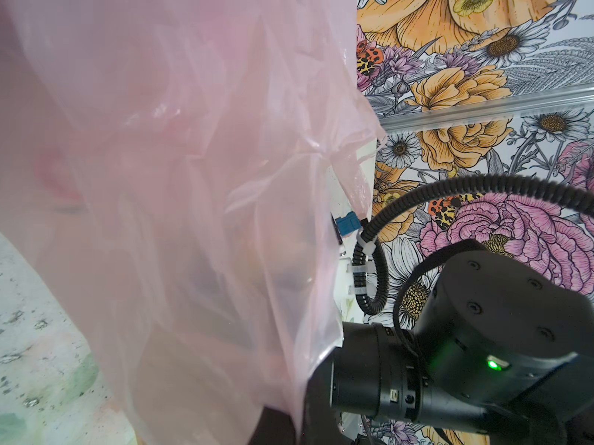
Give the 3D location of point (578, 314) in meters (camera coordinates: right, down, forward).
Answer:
(0.129, 0.039, 0.116)

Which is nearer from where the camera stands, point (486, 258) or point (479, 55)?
point (486, 258)

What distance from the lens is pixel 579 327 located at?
0.368 ft

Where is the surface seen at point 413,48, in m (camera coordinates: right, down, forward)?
(0.257, -0.360, 0.539)

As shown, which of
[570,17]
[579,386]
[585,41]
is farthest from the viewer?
[585,41]

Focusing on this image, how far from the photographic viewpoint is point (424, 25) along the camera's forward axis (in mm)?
481

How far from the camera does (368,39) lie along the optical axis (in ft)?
1.738

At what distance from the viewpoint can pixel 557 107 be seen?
2.042 feet

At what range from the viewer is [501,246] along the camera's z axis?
2.137ft

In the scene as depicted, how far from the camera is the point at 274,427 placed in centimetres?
6.5

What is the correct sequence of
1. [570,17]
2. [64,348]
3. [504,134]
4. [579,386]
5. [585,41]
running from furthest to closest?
[504,134] → [585,41] → [570,17] → [64,348] → [579,386]

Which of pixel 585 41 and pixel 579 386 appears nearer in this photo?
pixel 579 386

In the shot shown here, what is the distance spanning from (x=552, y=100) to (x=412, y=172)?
35.3 cm

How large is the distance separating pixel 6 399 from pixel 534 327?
29.4cm

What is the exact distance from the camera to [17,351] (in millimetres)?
160

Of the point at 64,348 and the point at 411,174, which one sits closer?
the point at 64,348

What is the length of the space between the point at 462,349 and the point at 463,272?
0.035 meters

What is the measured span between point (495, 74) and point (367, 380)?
73.6 centimetres

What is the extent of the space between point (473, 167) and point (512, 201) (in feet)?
0.423

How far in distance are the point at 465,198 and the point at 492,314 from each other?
0.712 metres

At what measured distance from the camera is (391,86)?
2.189 ft

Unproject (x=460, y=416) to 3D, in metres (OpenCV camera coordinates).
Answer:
(0.103, 0.114, 0.161)

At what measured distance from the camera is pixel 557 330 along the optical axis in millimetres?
112
